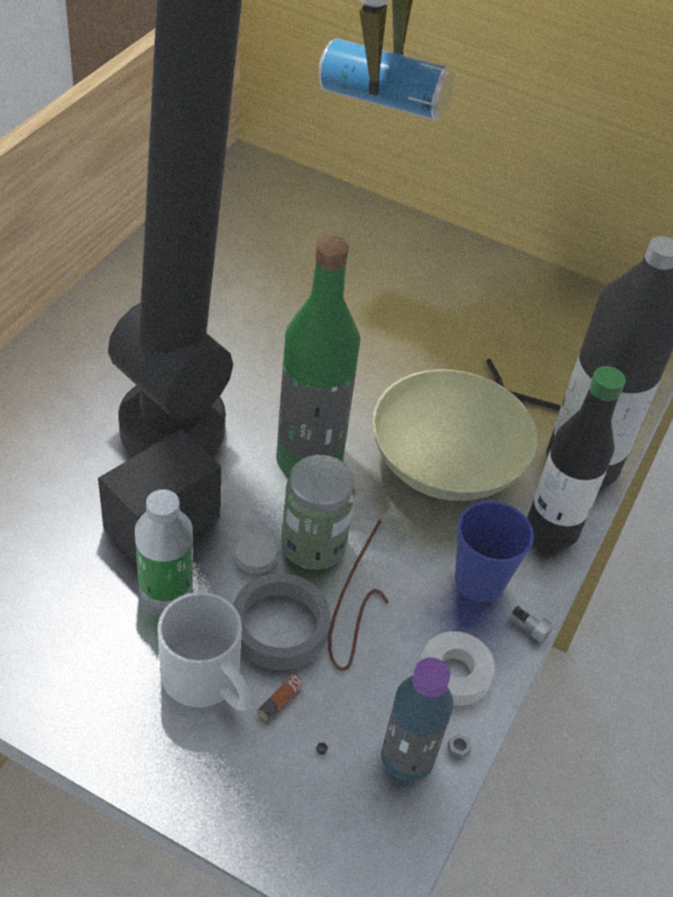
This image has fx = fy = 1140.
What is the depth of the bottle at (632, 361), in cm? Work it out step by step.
Real size ≈ 8.4 cm
Endpoints: (583, 344), (662, 372)
Size in the image = √((662 − 583)² + (372 − 344)²) = 84 px
Depth = focal length × real size / size in the image = 1140 × 8.4 / 84 = 114.0 cm
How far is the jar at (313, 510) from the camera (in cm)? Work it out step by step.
Real size ≈ 6.7 cm
Endpoints: (284, 507), (351, 516)
Size in the image = √((351 − 284)² + (516 − 507)²) = 68 px
Depth = focal length × real size / size in the image = 1140 × 6.7 / 68 = 112.3 cm
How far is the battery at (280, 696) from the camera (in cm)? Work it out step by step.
Real size ≈ 5.1 cm
Endpoints: (260, 716), (299, 678)
Size in the image = √((299 − 260)² + (716 − 678)²) = 54 px
Depth = focal length × real size / size in the image = 1140 × 5.1 / 54 = 107.7 cm
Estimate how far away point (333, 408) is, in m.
1.175
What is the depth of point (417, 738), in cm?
97.5
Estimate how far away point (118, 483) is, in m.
1.127
